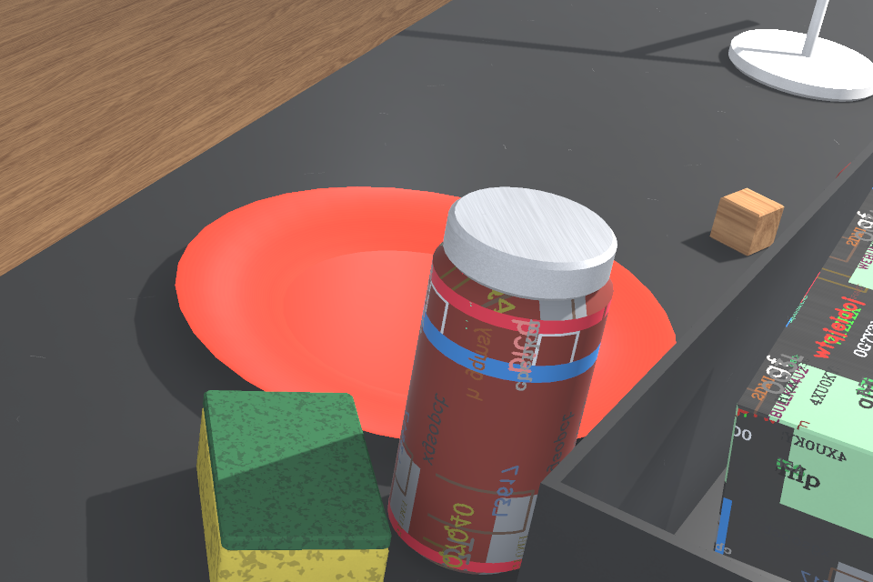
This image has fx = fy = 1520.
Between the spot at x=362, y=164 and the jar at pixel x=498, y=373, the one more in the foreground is the jar at pixel x=498, y=373.
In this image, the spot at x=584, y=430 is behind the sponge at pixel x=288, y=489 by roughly 10.4 cm.
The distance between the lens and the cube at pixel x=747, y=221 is 84.6 cm.
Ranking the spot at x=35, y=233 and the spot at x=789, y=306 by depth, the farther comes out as the spot at x=35, y=233.
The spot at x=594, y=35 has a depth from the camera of 114.7 cm.
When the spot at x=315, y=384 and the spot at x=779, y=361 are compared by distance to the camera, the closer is the spot at x=779, y=361.
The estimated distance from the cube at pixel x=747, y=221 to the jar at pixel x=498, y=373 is 36.4 cm.
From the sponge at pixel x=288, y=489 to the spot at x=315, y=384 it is 11.3 cm.
